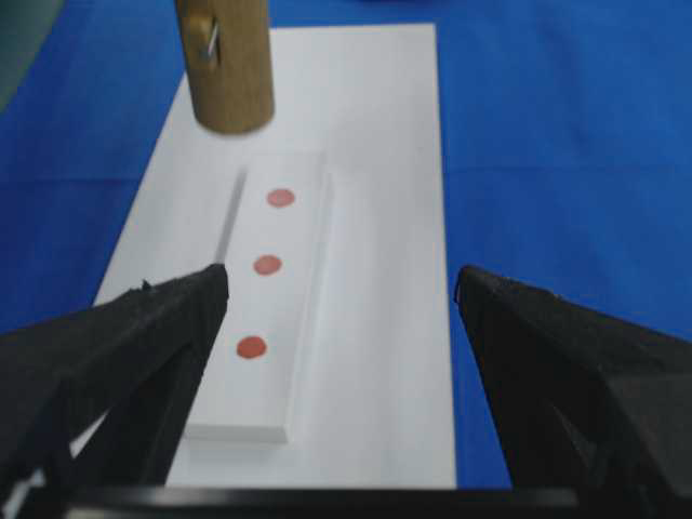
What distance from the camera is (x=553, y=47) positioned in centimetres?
61.3

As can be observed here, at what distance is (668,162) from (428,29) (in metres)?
0.253

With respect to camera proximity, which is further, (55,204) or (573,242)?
(55,204)

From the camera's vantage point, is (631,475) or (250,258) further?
(250,258)

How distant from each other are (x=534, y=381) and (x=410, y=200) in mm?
375

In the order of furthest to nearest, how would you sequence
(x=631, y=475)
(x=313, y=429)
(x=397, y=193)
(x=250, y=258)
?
(x=397, y=193)
(x=250, y=258)
(x=313, y=429)
(x=631, y=475)

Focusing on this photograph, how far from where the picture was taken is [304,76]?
23.66 inches

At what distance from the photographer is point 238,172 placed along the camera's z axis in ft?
1.701

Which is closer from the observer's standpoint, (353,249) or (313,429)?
(313,429)

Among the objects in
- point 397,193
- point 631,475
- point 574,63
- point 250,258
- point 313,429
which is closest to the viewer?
point 631,475

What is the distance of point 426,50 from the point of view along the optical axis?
2.018 ft

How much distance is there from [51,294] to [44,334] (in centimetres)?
37.3

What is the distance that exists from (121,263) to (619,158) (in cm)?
36.4

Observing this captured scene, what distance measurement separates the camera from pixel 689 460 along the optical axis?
88mm

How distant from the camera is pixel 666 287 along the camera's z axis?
422 mm

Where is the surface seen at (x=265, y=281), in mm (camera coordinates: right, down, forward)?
(-42, 16, 418)

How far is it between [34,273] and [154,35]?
31.3 cm

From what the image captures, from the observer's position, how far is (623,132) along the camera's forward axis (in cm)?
52.6

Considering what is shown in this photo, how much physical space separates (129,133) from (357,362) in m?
0.302

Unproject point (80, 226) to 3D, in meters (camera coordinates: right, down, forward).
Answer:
(-0.184, -0.021, 0.497)

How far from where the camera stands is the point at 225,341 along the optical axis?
15.39 inches

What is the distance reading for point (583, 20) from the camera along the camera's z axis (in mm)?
640

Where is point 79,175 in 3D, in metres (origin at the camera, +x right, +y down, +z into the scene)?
(-0.200, -0.063, 0.538)
